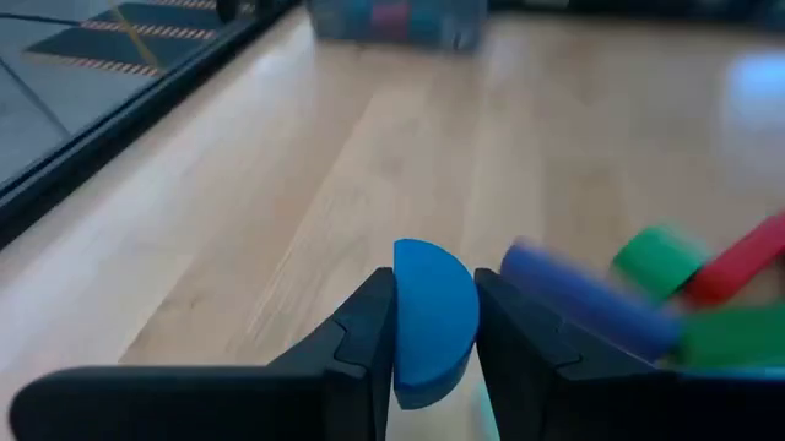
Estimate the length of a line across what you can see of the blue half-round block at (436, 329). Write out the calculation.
Real size ≈ 3.7 cm
Edges: (436, 246), (436, 401)
Size in pixels = 401 - 246 = 155 px
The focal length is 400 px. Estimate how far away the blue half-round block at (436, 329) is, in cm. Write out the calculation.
Depth = focal length × real size / size in pixels = 400 × 3.7 / 155 = 9.5 cm
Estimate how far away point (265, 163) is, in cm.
27.8
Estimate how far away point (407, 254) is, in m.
0.102
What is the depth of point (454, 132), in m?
0.303
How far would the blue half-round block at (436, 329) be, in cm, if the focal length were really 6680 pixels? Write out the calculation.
Depth = focal length × real size / size in pixels = 6680 × 3.7 / 155 = 159.5 cm
